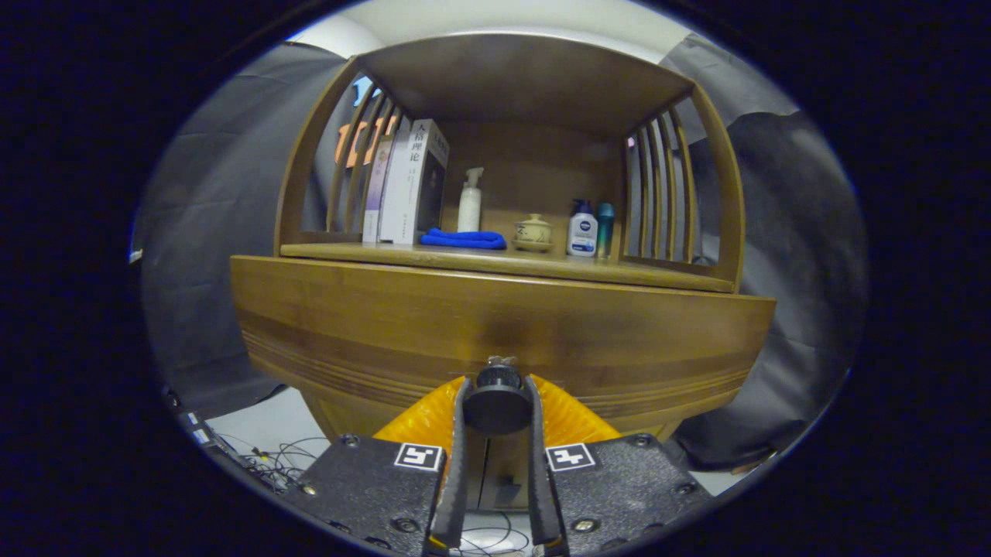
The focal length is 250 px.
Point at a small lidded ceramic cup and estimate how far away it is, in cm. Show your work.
Pixel: (533, 233)
Edges: (514, 231), (552, 234)
Span in pixels = √((552 - 514)² + (234 - 231)²) = 38 px
True span ≈ 7.4 cm
Depth = focal length · true span / span in pixels = 250 · 7.4 / 38 = 48.7 cm
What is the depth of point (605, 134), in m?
0.48
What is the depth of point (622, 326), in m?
0.15
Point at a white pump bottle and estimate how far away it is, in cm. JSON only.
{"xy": [468, 201], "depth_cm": 48.8}
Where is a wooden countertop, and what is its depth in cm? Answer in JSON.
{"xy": [642, 271], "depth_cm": 19.9}
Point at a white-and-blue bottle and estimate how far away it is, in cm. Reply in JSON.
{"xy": [582, 228], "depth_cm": 50.2}
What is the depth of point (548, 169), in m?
0.52
